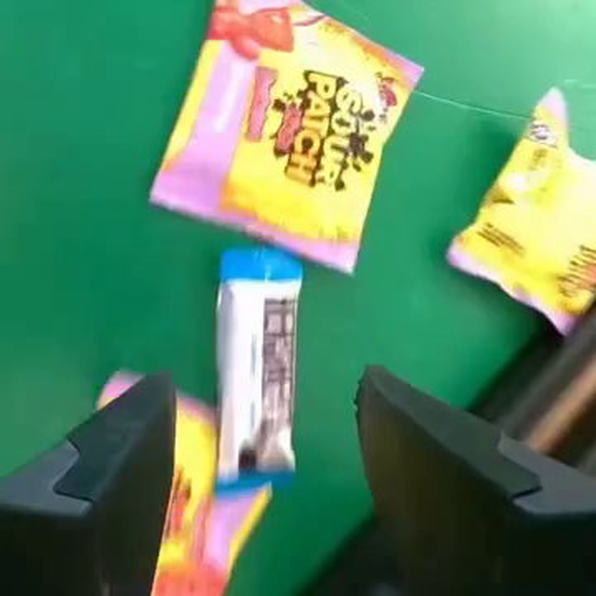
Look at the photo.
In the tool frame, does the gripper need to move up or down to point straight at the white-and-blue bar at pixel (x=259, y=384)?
Down
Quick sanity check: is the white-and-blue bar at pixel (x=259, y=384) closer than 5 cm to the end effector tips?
No
